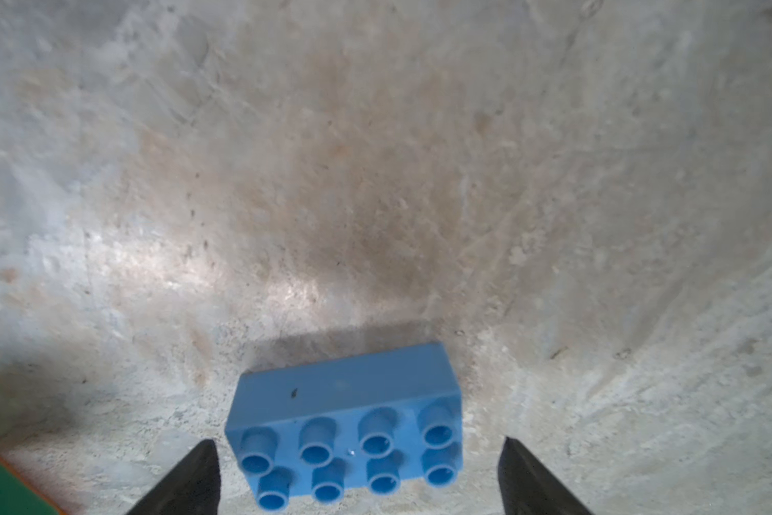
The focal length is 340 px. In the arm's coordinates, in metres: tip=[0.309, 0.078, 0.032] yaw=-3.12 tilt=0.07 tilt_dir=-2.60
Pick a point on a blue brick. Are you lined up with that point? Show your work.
Blue brick: at (332, 426)
Spot straight below the gripper: (355, 451)
Error right in the image: about -0.006 m
Error up in the image: about 0.008 m
Image right, in the arm's axes = (cos(yaw), sin(yaw)) = (cos(-3.12), sin(-3.12)) = (-1.000, -0.022)
Image up, in the arm's axes = (-sin(yaw), cos(yaw)) = (0.022, -1.000)
Move = error right * image right + error up * image up = -0.006 * (-1.000, -0.022) + 0.008 * (0.022, -1.000) = (0.006, -0.008) m
Goal = tip + move = (0.309, 0.078) + (0.006, -0.008) = (0.315, 0.070) m
Length of the move = sqrt(0.006^2 + (-0.008)^2) = 0.010 m
Lined up (within 0.02 m)? 0.010 < 0.02, so yes
